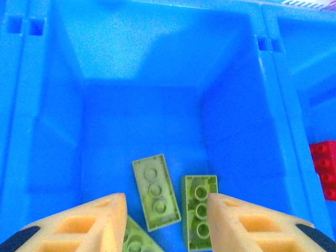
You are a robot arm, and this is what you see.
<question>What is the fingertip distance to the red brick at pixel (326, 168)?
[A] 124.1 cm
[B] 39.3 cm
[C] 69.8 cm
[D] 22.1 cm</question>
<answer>D</answer>
